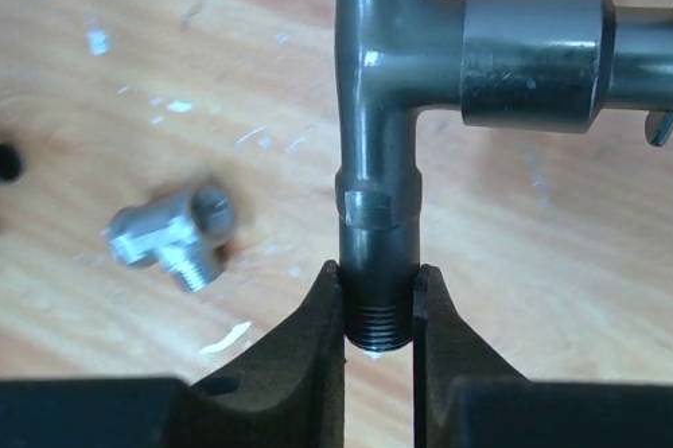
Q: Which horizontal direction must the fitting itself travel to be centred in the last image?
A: right
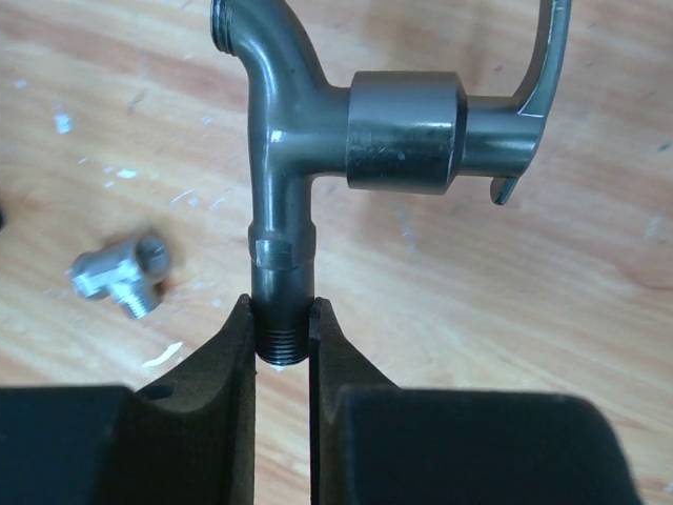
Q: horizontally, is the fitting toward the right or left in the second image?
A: left
